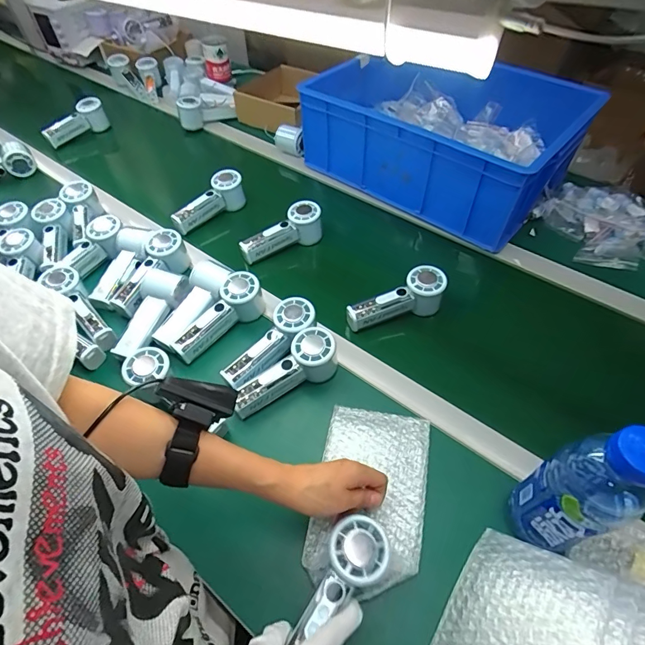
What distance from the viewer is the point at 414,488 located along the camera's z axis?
469mm

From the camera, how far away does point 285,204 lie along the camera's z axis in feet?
3.206

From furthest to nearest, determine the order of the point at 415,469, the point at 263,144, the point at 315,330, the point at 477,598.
the point at 263,144, the point at 315,330, the point at 415,469, the point at 477,598

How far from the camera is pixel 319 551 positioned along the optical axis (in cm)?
43.6

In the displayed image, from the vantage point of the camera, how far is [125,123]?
1704 mm

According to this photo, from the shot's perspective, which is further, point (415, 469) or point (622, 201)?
point (622, 201)

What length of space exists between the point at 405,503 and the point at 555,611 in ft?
0.518

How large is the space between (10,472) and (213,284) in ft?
1.496

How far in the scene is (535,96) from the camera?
0.801m

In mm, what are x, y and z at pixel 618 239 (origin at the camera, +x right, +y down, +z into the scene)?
(499, -140, 695)

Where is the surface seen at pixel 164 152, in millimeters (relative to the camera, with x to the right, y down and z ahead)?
(-655, -705, 1700)

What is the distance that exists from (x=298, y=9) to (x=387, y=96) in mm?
742

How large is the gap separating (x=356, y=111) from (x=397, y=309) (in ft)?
1.196

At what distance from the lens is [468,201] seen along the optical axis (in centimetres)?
73.0

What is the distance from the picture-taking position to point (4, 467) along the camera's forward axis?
18.0 cm

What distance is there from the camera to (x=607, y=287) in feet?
2.118

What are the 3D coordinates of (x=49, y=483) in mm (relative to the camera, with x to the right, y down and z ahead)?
(-132, 78, 198)

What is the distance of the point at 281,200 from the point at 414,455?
0.692 metres

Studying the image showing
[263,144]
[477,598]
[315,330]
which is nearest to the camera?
[477,598]

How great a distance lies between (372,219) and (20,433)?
29.12 inches

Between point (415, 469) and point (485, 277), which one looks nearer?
point (415, 469)

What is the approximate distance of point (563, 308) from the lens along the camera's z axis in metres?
0.685

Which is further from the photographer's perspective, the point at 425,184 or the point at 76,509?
the point at 425,184
